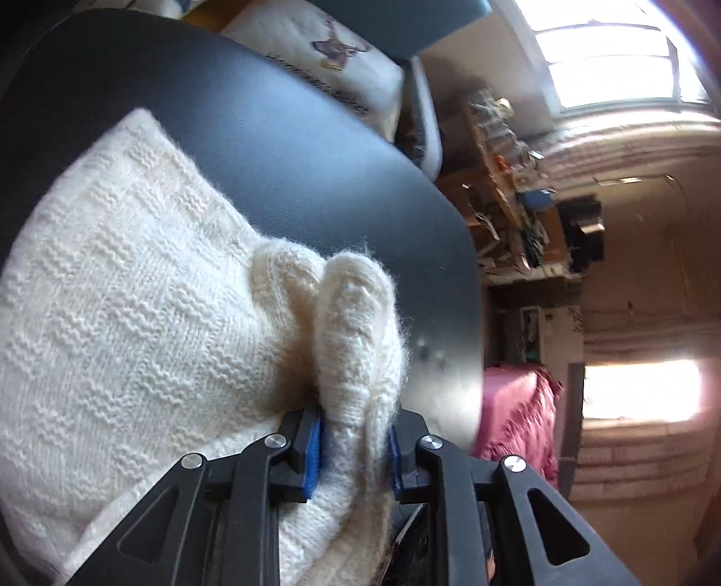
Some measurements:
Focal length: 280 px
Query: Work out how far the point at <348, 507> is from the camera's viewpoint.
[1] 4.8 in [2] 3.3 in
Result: 2
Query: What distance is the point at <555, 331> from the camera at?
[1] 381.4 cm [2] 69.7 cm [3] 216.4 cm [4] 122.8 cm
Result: 3
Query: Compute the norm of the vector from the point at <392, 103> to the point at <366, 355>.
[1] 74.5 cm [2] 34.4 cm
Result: 1
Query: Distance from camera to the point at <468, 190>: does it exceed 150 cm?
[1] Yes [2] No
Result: 2
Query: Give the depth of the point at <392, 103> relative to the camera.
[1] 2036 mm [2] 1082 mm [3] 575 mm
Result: 3
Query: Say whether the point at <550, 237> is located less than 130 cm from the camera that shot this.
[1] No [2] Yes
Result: 1
